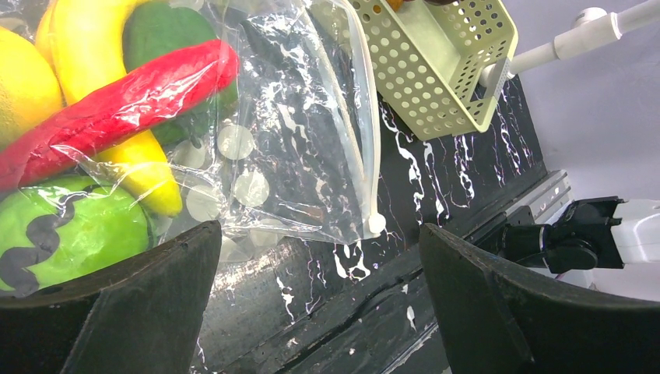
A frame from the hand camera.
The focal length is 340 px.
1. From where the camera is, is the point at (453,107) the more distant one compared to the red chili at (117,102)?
yep
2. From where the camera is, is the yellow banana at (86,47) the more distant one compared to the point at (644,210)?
nope
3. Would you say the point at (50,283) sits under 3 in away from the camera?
nope
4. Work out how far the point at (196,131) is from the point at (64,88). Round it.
around 3 in
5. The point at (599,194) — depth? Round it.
around 25 in
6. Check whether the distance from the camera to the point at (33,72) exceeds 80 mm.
yep
